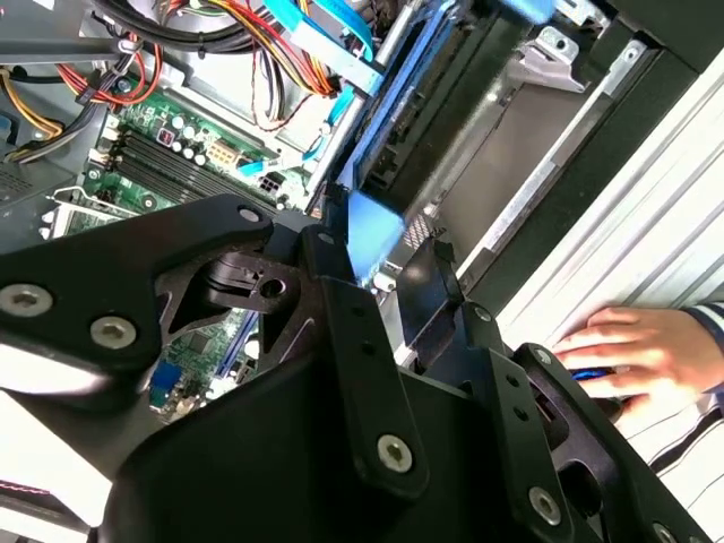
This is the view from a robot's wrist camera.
Which one is deeper in the image, the spot at pixel column 309, row 61 or the spot at pixel column 637, row 60?
the spot at pixel column 309, row 61
Depth reading at the spot at pixel column 264, row 290? (in m) No need to be exact.
0.11m
Could you check if the spot at pixel column 577, row 39 is closer to the camera than 0.068m? Write 1 for yes and 0 for no.
0
Estimate how far from the lens the spot at pixel column 524, row 466 is. (in m) No need to be exact.
0.07m
What is the depth value of the spot at pixel column 106, row 428? (in m) No need to be exact.
0.06m
the spot at pixel column 459, row 522 further than 0.03m from cam
Write 1 for yes and 0 for no.
1
